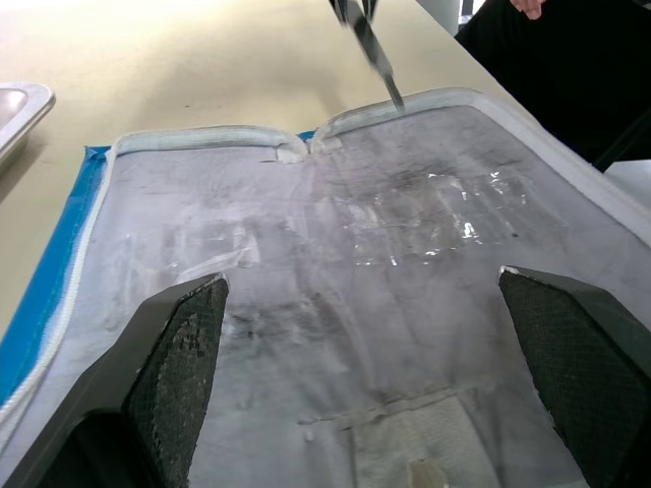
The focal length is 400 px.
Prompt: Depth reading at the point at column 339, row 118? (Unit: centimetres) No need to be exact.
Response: 17 centimeters

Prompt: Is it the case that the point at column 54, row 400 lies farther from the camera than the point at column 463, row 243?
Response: no

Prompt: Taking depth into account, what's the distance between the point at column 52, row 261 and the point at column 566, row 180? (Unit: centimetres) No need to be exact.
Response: 17 centimeters

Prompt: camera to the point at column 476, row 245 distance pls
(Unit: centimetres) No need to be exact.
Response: 11 centimeters

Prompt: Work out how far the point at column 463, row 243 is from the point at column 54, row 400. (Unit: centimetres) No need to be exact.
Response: 11 centimeters

